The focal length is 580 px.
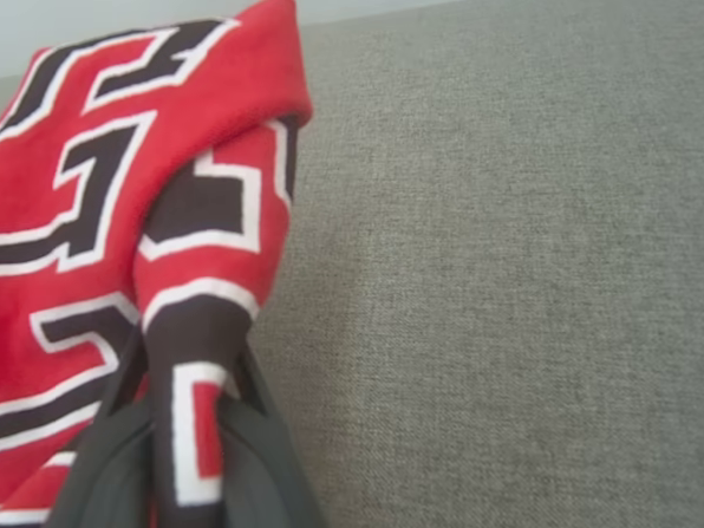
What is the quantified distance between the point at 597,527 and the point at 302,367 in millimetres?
75

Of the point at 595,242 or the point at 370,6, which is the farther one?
the point at 370,6

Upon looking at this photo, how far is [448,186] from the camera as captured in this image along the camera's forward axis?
21.0 cm

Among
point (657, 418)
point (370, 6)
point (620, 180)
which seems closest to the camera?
point (657, 418)

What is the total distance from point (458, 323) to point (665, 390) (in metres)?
0.048

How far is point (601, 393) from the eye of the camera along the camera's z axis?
15.1cm

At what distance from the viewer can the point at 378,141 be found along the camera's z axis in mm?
235

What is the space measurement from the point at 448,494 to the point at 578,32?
0.213 metres

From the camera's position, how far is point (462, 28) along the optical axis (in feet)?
0.963

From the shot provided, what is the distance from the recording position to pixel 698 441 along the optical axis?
0.464ft

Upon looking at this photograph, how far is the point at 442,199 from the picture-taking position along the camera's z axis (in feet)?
0.676

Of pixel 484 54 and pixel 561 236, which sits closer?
pixel 561 236

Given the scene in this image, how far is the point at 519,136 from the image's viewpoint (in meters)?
0.225

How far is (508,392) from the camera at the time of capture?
0.151m

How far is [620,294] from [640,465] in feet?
0.160

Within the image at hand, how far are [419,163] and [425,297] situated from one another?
64mm

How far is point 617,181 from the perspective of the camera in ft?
0.667

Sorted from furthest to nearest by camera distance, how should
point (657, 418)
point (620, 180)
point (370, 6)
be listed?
point (370, 6) → point (620, 180) → point (657, 418)

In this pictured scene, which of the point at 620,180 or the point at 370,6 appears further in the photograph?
the point at 370,6

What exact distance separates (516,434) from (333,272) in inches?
2.81

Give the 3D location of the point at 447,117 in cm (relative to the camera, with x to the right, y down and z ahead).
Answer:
(3.4, -5.5, 23.9)

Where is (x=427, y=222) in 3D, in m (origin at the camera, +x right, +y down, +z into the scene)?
(0.023, -0.013, 0.198)

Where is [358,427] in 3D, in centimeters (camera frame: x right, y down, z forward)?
(0.2, 4.1, 14.7)
